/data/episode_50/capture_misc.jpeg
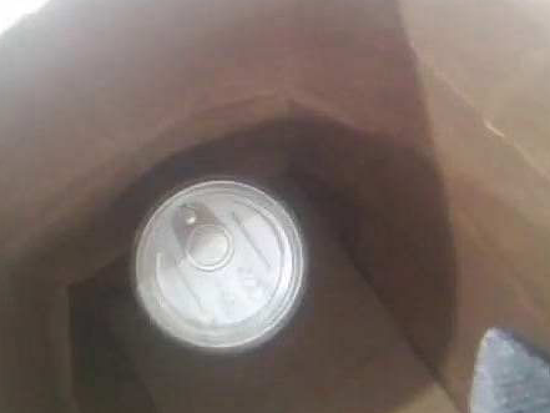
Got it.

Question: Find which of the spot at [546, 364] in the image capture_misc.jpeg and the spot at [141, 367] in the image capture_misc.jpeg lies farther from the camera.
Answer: spot at [141, 367] in the image capture_misc.jpeg

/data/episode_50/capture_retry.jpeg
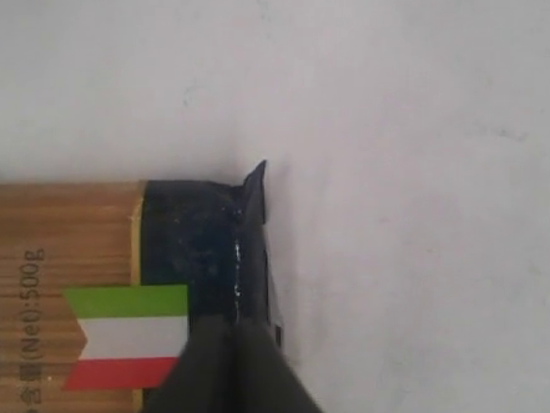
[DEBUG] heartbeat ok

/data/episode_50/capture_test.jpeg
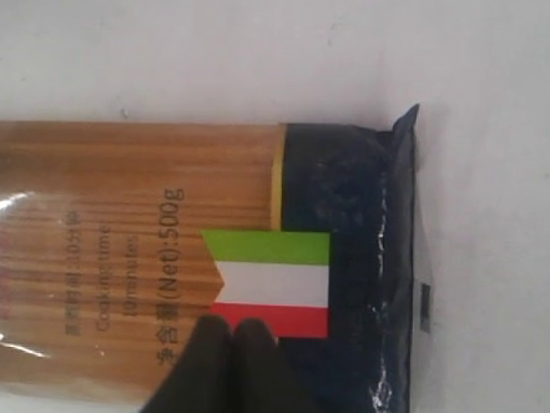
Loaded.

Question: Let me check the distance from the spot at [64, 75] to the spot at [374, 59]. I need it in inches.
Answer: 3.9

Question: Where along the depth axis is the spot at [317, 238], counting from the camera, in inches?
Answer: 6.5

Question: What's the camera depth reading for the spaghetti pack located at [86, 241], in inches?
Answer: 6.8

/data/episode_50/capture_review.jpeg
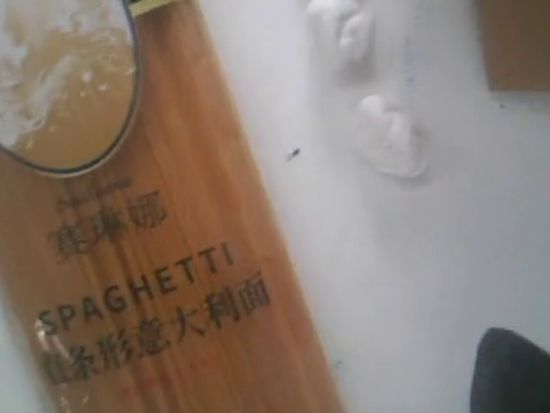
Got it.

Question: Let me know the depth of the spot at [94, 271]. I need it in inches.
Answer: 6.8

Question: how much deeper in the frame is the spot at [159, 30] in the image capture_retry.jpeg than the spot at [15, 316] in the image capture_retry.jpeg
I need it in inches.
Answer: 1.1

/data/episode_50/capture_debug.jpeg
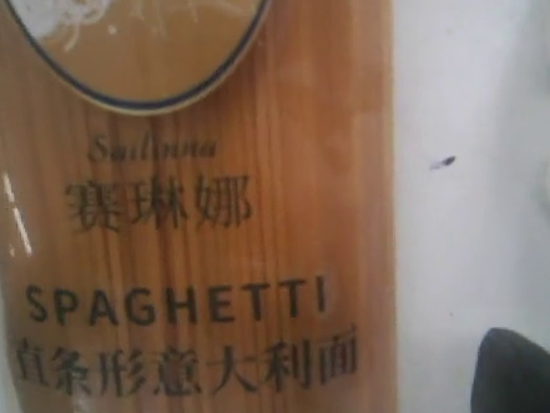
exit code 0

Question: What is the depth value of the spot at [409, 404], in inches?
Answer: 5.9

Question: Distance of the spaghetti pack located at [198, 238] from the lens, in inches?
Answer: 4.4

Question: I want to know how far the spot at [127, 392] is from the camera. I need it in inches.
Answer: 4.7

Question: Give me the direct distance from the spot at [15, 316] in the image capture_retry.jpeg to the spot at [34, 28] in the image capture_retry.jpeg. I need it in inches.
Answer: 3.7

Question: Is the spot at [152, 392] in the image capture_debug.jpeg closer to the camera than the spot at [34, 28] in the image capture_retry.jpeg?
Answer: Yes.

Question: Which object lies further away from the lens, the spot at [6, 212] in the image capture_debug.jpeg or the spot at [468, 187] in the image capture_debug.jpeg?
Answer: spot at [468, 187] in the image capture_debug.jpeg

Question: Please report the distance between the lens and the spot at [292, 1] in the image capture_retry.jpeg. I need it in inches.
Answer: 7.8

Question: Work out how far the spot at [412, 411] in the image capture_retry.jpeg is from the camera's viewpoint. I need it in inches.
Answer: 7.9

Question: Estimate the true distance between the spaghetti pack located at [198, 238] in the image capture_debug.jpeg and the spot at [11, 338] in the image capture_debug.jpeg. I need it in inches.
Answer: 1.9

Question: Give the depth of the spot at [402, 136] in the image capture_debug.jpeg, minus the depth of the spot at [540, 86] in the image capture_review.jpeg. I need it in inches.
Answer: -2.5

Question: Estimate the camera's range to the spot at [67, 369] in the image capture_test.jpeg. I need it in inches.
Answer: 7.1

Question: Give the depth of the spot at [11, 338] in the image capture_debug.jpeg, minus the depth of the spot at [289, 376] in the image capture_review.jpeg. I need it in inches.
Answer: -2.4

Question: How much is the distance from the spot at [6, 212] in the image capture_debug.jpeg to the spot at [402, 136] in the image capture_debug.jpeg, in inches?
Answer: 3.3

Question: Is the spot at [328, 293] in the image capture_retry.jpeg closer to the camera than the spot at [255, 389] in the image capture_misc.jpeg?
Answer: Yes.

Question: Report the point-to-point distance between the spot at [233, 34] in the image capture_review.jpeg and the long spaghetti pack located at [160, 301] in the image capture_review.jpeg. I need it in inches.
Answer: 3.4

